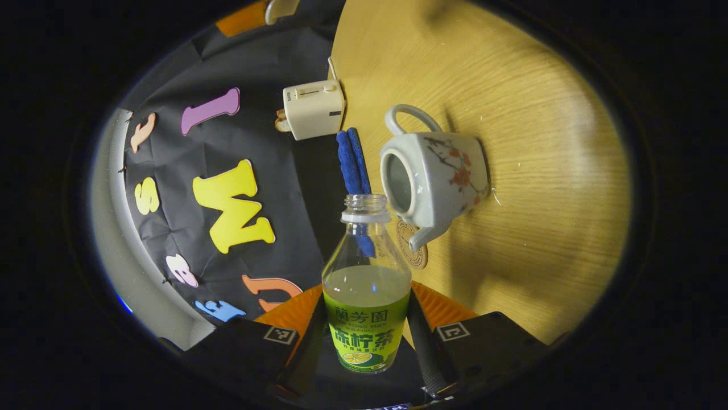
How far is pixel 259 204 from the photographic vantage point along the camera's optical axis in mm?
562

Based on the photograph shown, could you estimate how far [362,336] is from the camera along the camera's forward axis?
8.6 centimetres

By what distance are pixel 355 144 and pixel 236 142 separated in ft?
1.574

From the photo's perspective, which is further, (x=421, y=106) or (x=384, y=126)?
(x=384, y=126)

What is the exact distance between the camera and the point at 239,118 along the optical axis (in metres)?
0.493

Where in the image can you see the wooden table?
(540, 114)

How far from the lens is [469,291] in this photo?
0.521 ft

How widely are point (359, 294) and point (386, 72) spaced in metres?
0.284

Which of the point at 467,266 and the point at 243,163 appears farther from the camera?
the point at 243,163

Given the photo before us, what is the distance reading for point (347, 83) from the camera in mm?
337

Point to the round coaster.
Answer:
(410,246)

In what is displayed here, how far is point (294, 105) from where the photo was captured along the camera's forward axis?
1.123ft

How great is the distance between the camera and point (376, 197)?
0.335ft

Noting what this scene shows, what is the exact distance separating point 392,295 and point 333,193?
0.556 meters

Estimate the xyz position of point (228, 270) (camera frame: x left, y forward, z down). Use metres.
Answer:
(0.580, 0.578, 0.306)

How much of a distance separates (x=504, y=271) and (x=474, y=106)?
15.3 cm

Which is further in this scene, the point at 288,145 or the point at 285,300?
the point at 285,300

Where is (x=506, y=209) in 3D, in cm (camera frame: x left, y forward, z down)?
(-10.6, 10.5, 0.2)

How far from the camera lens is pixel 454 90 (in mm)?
109
